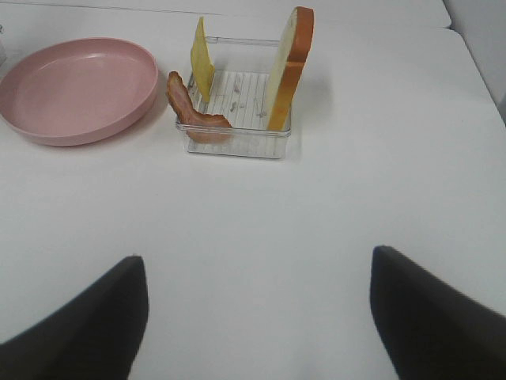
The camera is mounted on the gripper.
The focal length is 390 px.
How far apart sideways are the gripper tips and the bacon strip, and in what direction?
Left: 7.6 cm.
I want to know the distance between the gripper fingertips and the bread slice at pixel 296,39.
34.2 cm.
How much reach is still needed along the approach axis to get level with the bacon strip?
34.4 cm.
